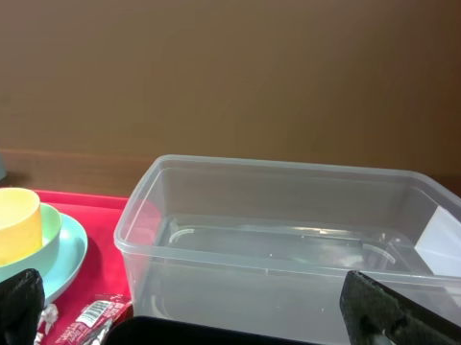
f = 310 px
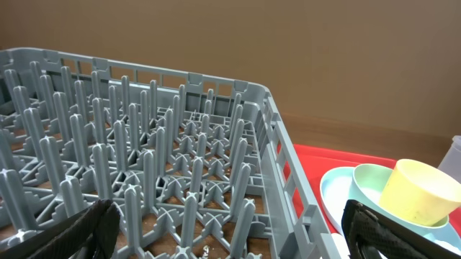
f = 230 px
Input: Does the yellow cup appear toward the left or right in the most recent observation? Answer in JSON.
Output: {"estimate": "right"}
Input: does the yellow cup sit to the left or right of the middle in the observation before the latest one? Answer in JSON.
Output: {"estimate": "left"}
